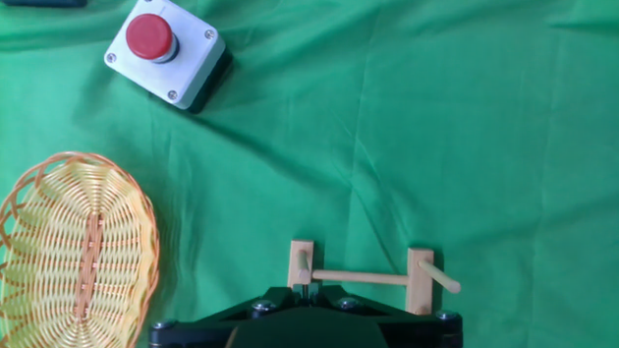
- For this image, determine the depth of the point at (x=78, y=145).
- It's roughly 42.7 cm from the lens.
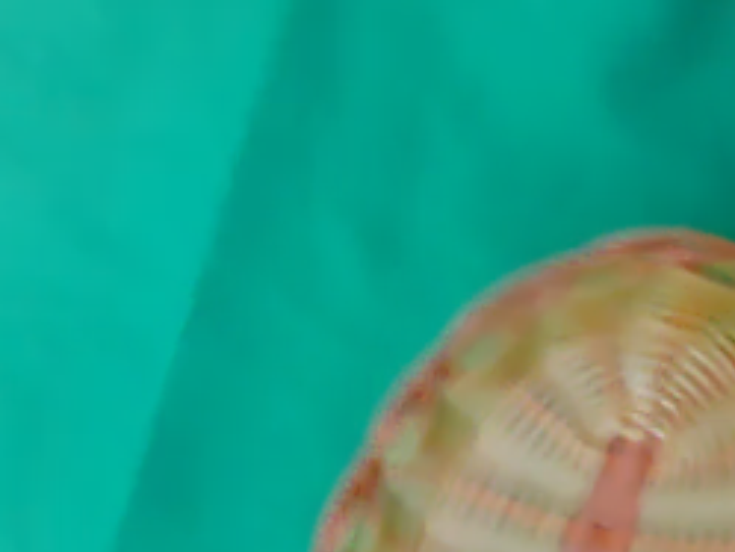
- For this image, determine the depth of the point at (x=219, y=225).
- It's roughly 35.5 cm from the lens.
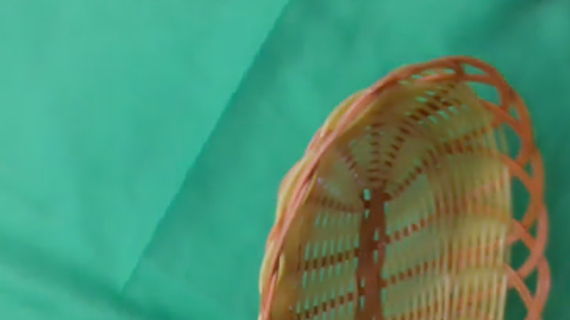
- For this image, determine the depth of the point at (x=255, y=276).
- It's roughly 39.7 cm from the lens.
